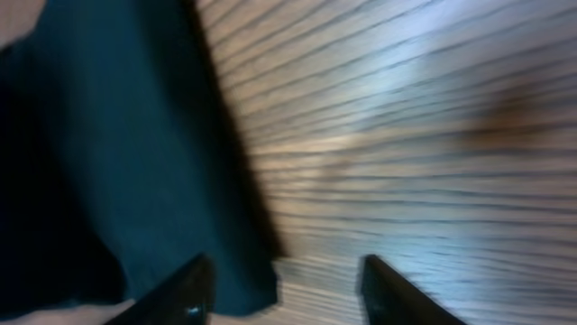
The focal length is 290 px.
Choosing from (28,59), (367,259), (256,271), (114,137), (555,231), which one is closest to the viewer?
(367,259)

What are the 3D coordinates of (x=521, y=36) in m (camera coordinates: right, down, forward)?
(0.080, -0.042, 0.099)

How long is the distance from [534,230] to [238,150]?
14.2 cm

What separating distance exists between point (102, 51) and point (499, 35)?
0.20 meters

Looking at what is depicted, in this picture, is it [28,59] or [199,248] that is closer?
[199,248]

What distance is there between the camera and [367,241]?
14.9 centimetres

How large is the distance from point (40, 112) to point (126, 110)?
0.409ft

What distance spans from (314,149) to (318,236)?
0.05 m

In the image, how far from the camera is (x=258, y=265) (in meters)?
0.17

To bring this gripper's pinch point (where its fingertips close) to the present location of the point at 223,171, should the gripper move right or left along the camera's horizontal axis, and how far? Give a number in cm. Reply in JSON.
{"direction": "left", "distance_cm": 3.5}

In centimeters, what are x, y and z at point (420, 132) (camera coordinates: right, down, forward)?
(5.7, -1.2, 12.2)

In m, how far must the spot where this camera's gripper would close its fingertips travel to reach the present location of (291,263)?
0.09

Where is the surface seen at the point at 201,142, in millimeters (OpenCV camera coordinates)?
(-46, -10, 159)

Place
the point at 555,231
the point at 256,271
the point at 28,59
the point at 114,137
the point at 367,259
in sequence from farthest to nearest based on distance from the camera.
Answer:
the point at 28,59 → the point at 114,137 → the point at 256,271 → the point at 555,231 → the point at 367,259

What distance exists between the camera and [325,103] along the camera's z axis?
0.456 ft

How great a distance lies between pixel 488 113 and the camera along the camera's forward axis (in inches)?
4.30

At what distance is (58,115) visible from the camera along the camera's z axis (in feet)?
0.74

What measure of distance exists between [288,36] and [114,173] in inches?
6.22

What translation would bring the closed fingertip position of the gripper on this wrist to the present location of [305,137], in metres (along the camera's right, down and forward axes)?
(0.010, -0.047, 0.054)

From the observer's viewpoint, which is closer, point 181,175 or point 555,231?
point 555,231

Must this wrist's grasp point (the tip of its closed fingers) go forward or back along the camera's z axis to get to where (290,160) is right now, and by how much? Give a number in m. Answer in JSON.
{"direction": "forward", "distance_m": 0.062}

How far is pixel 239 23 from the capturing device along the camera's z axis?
0.15m

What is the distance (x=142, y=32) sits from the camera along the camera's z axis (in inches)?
5.85

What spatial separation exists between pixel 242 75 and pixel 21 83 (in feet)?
0.71

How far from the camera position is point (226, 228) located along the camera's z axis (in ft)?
0.53

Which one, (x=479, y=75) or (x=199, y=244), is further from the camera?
(x=199, y=244)

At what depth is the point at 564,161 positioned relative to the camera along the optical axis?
102 millimetres
